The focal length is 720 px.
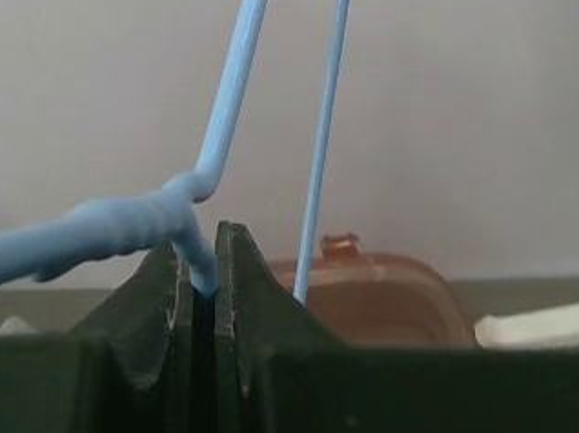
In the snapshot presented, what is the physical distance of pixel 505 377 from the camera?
0.035 m

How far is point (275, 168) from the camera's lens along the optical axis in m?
0.720

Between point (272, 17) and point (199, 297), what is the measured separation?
513 mm

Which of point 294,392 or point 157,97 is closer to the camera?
point 294,392

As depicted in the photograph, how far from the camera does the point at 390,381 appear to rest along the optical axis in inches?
1.37

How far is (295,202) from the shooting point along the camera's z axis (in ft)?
2.474

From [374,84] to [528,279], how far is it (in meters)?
0.276

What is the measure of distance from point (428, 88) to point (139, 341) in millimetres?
550

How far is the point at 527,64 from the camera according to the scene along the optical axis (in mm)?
565

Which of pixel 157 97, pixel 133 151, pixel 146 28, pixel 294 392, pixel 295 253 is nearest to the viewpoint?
pixel 294 392

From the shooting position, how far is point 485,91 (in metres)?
0.594

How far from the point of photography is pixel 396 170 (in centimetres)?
68.4

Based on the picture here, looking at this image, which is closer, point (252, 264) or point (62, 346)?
point (62, 346)

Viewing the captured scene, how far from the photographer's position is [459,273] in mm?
779

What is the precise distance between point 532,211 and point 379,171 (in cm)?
14.5

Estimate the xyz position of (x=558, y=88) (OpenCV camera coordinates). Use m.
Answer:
(0.211, -0.102, 0.576)

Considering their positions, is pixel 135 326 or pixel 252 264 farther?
pixel 252 264

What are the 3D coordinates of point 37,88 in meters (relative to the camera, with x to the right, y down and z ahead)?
(-0.261, -0.132, 0.710)

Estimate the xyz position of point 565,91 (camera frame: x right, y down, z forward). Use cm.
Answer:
(21.7, -10.0, 57.8)

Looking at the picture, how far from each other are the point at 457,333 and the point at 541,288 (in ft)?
0.514

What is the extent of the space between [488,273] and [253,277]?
2.274 feet

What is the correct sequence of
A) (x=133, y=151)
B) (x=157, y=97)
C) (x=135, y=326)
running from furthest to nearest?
(x=133, y=151), (x=157, y=97), (x=135, y=326)

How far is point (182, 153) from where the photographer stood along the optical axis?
734mm
